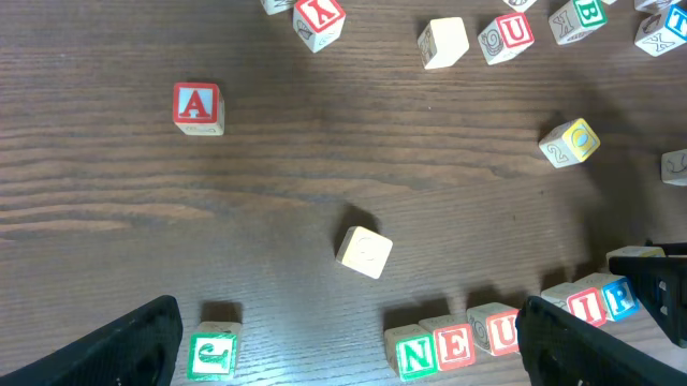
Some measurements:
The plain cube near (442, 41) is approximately 3.9 cm in width.
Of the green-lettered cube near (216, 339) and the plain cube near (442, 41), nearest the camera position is the green-lettered cube.
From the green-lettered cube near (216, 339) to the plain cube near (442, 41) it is 28.5 cm.
